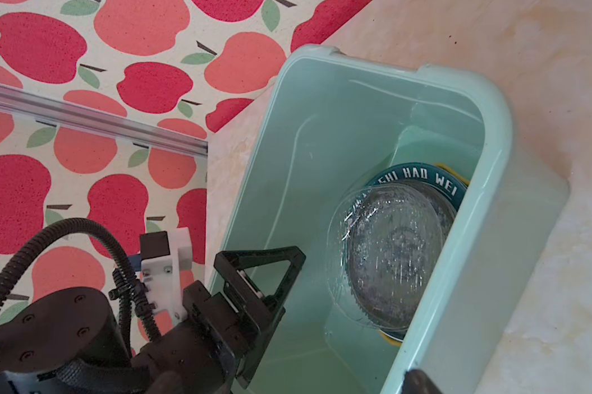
the mint-green plastic bin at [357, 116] side relative to gripper (left/right):
Right
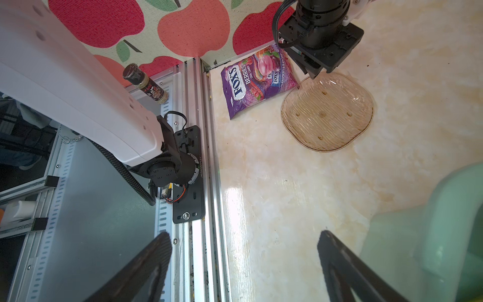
the mint-green plastic bin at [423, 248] side relative to gripper (left/right):
Right
